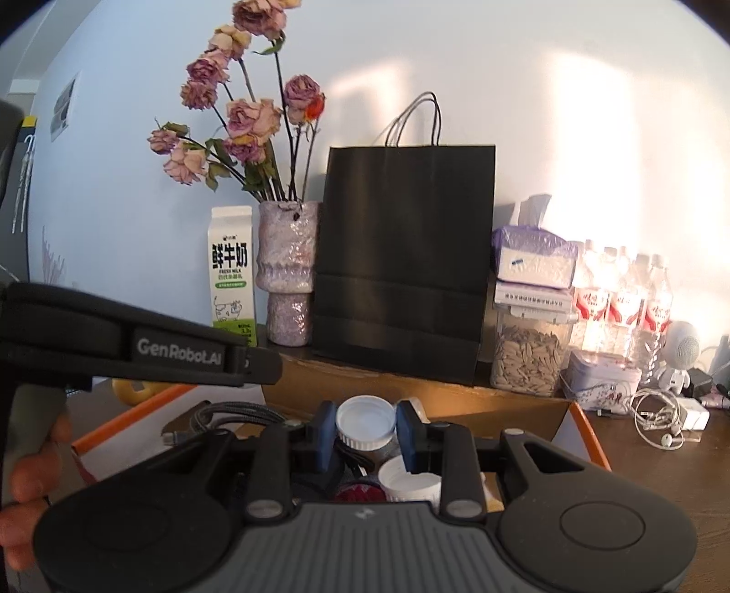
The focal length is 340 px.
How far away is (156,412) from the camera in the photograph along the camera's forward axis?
0.223 metres

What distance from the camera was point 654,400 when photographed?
0.364m

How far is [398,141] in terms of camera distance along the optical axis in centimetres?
51.7

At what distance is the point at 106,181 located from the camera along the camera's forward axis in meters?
0.873

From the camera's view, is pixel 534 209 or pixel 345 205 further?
pixel 345 205

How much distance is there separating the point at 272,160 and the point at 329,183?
96 millimetres

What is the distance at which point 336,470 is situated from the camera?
23.3cm

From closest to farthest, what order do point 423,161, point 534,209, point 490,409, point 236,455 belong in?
point 236,455
point 490,409
point 534,209
point 423,161

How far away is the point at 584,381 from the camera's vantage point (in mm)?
377

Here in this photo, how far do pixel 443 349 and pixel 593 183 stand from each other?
37.0 cm

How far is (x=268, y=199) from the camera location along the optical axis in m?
0.510

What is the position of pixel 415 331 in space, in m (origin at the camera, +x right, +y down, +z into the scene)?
(0.069, 0.003, 0.473)

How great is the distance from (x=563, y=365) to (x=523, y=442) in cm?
42.9

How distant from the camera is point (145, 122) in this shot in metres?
0.741

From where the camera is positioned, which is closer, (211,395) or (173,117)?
(211,395)

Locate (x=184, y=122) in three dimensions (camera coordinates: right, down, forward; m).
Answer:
(-0.482, -0.552, 0.682)

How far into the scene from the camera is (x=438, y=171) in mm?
415

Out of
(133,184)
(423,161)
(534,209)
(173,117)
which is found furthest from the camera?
(133,184)

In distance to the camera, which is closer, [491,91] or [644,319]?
[644,319]

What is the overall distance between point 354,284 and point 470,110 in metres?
0.357

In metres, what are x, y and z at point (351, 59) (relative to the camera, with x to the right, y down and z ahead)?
(-0.027, -0.520, 0.500)

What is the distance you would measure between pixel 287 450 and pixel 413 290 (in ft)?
1.315

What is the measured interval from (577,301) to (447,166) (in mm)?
274
